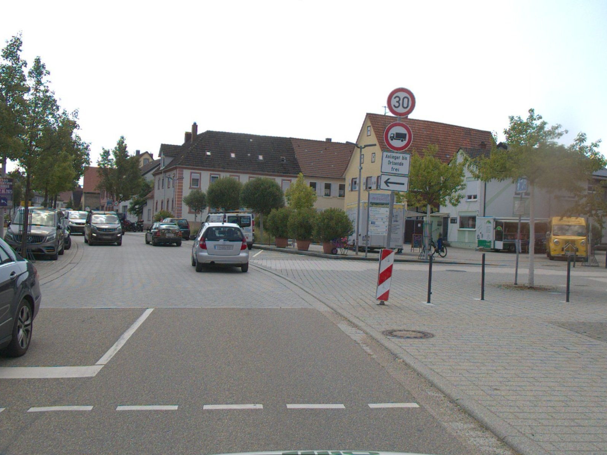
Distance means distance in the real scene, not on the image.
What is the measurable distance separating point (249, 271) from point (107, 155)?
53.3m

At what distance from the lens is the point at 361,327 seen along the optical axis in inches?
366

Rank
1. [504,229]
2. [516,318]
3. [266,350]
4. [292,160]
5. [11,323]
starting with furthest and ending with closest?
1. [292,160]
2. [504,229]
3. [516,318]
4. [266,350]
5. [11,323]

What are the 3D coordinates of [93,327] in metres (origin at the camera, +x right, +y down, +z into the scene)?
(-3.07, 1.38, 8.93)

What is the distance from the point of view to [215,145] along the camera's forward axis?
7268cm

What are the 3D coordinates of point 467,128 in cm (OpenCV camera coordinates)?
(1870, -1075, 7016)

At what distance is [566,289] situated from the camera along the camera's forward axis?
17.4 m

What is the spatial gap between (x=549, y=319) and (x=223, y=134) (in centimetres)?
6601

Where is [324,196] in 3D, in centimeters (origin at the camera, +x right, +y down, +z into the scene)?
(253, -360, 7468)

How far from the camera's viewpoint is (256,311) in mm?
11176

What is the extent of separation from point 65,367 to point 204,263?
1344 centimetres

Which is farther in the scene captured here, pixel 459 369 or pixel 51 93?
pixel 51 93

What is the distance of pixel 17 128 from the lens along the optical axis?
15345 millimetres

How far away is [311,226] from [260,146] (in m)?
44.5

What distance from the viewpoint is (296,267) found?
73.2 ft

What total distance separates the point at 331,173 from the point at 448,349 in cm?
6816

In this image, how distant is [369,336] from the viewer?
28.4 feet

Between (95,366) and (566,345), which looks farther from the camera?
(566,345)

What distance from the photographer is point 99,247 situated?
34.1m

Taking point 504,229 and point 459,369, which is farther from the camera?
point 504,229

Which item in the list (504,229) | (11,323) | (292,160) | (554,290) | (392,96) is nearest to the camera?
(11,323)

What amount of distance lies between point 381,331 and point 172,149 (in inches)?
2781

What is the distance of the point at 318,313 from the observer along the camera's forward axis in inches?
429
